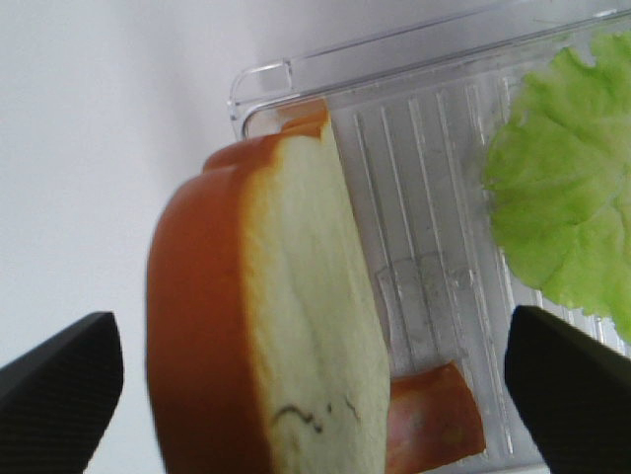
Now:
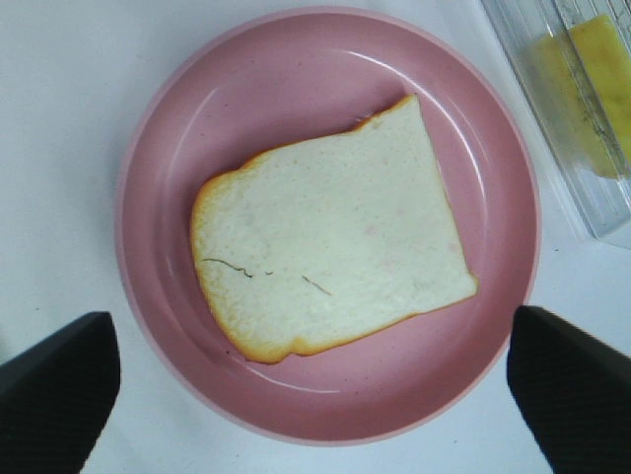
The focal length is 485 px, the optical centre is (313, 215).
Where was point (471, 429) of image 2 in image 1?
out of view
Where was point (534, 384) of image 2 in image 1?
on the gripper
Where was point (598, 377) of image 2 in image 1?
on the gripper
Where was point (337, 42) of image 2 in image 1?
out of view
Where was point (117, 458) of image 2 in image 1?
out of view
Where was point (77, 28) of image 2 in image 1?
out of view
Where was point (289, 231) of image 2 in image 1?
out of view
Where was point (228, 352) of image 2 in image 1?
out of view
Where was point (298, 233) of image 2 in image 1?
out of view
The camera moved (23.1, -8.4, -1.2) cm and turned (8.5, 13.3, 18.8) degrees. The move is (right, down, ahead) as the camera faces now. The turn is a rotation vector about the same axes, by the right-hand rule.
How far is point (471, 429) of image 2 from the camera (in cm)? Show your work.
In image 1: out of view, so can't triangulate
Depth ~ 28.7 cm
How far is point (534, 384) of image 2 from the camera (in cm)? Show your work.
In image 1: it moves with the camera, so can't triangulate
Depth ~ 11.0 cm
